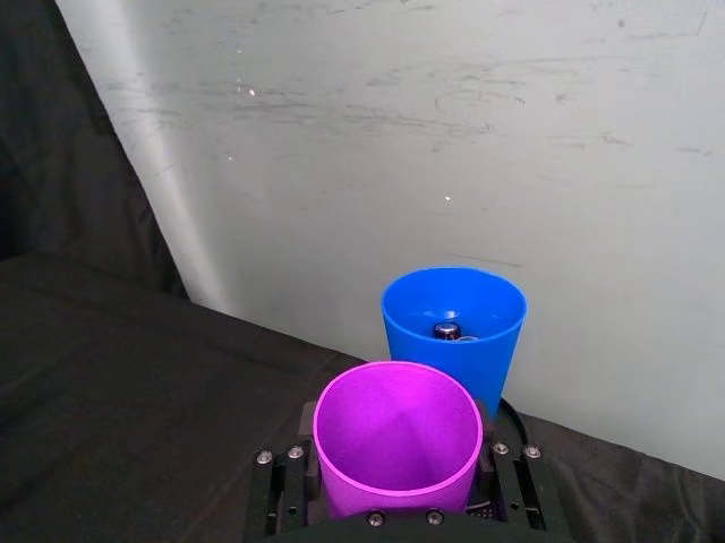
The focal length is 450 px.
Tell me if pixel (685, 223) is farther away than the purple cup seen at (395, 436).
yes
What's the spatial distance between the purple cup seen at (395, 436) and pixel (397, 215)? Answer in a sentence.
The vector from the purple cup seen at (395, 436) to pixel (397, 215) has a length of 0.546 meters.
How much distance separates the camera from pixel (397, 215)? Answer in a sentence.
The scene depth at pixel (397, 215) is 0.670 meters.
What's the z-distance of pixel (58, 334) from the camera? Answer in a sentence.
Pixel (58, 334) has a depth from the camera of 0.504 meters.
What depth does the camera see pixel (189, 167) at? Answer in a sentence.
The camera sees pixel (189, 167) at a depth of 0.849 meters.
